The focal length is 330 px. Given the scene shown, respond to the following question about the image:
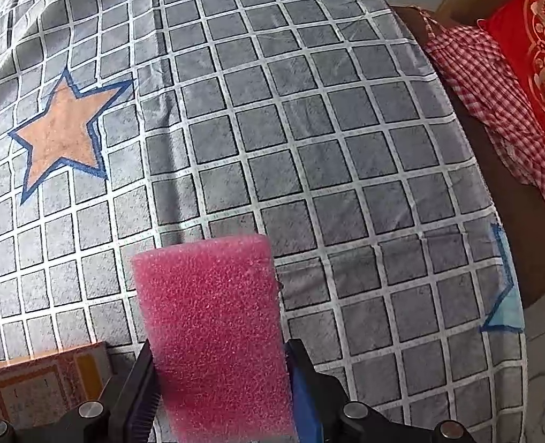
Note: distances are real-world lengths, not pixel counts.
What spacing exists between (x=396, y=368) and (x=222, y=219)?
6.72 inches

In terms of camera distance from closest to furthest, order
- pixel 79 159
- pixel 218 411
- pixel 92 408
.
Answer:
pixel 92 408, pixel 218 411, pixel 79 159

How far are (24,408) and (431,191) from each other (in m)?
0.31

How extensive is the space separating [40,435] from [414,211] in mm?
255

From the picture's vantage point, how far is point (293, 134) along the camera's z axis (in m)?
0.26

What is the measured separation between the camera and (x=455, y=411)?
0.20m

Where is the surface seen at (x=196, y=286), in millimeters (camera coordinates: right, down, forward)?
(-23, 20, 98)

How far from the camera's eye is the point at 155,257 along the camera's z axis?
9.9 cm

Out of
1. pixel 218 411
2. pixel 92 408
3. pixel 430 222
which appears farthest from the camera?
pixel 430 222

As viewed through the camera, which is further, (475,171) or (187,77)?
(187,77)

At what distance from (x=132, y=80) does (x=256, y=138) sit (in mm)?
138

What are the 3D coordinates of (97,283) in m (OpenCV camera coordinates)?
(-0.141, 0.048, 0.237)

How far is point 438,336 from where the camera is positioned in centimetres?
21.7

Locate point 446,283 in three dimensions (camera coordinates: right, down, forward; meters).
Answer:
(0.135, 0.042, 0.225)

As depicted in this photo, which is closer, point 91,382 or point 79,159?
point 91,382

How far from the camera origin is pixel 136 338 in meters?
0.23

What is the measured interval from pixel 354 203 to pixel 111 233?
192 millimetres

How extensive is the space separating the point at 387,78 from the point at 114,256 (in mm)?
275

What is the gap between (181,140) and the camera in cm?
25.8

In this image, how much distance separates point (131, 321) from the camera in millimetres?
229

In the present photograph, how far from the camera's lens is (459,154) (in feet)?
0.80

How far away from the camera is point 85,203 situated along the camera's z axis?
0.25 m

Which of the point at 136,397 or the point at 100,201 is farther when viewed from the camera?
the point at 100,201
